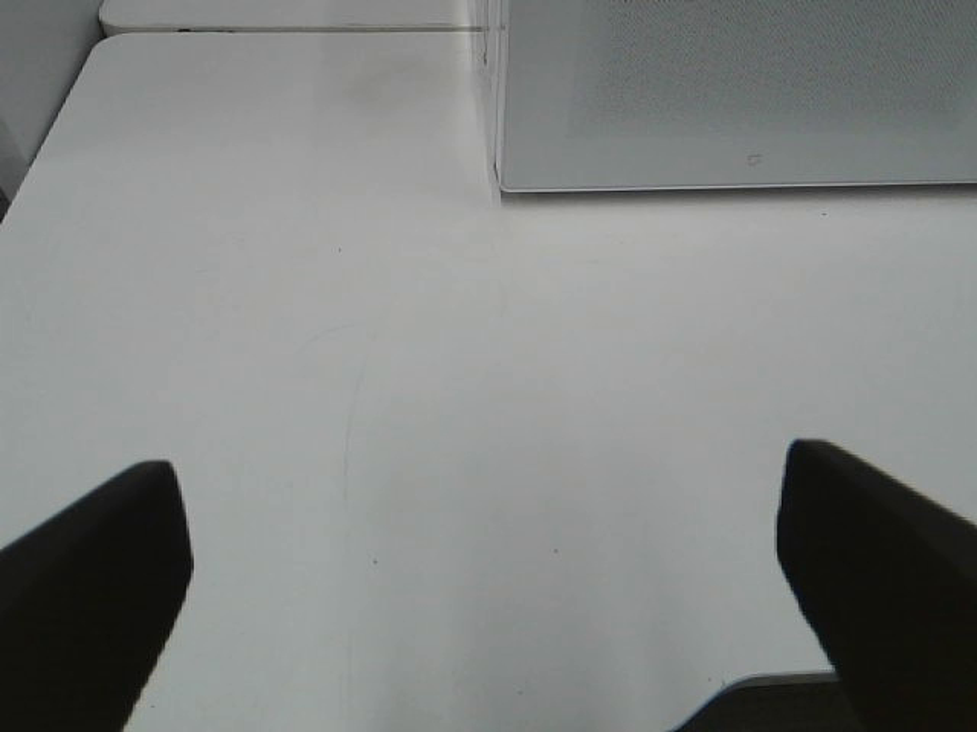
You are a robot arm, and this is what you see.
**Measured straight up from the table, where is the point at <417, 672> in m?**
0.000

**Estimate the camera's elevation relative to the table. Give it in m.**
0.365

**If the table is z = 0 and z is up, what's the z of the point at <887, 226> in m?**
0.000

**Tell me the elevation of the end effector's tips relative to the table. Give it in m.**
0.251

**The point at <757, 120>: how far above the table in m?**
0.068

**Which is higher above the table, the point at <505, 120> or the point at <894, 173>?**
point at <505, 120>

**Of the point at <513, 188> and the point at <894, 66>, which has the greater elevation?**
point at <894, 66>

